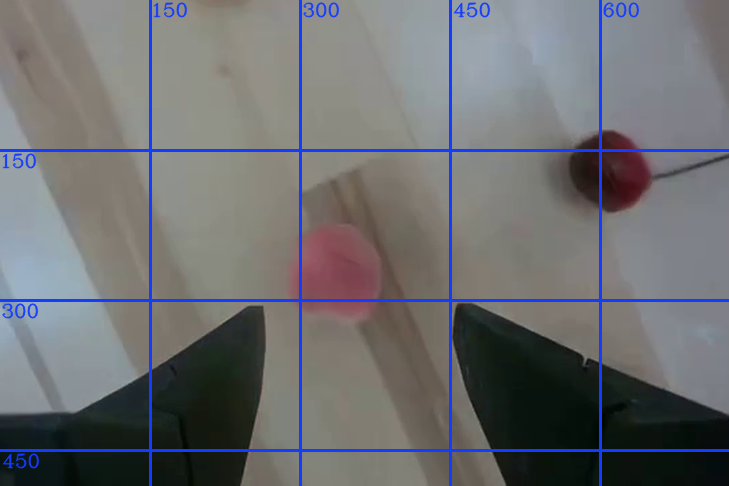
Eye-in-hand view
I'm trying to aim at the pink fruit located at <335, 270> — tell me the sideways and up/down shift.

0.005 m to the left, 0.001 m up

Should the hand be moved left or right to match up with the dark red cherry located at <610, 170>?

right

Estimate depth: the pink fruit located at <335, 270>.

0.135 m

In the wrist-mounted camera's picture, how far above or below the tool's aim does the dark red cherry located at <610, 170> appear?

0.032 m up

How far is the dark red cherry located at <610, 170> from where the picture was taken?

0.122 m

